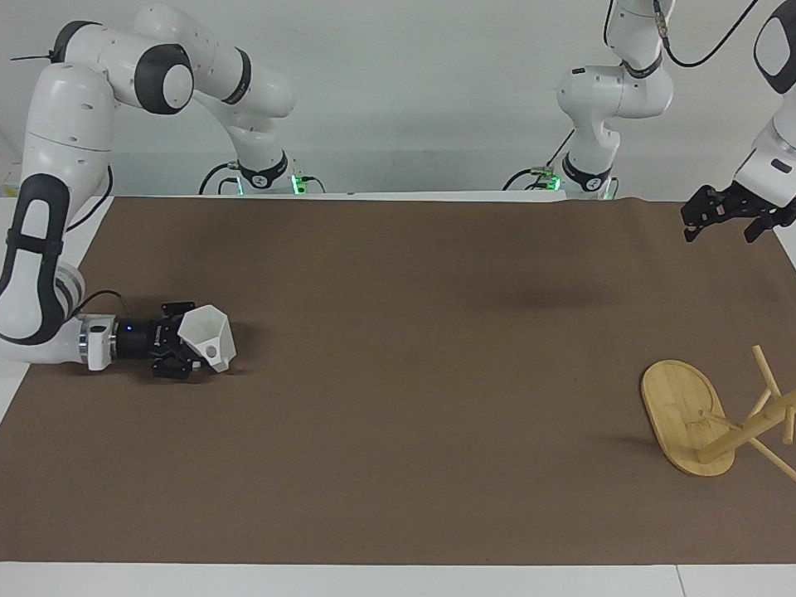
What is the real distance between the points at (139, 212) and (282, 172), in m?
0.347
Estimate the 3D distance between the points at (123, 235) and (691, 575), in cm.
128.9
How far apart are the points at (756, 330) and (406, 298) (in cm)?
72.1
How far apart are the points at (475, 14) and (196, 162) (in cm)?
111.4
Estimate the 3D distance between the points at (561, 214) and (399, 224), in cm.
39.1
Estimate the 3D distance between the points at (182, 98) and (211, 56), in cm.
16.1
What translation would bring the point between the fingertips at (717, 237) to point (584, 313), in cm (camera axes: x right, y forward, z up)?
-10.5, 29.2, -12.2
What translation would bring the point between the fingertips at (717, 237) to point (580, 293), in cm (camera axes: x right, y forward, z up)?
-10.7, 32.0, -8.2
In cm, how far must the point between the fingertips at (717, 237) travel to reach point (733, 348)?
36.1
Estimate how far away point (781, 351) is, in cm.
101.6
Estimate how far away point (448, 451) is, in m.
0.886
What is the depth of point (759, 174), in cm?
57.7
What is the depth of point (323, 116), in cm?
175.5
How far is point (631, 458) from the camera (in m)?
0.882
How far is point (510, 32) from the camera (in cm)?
153.8
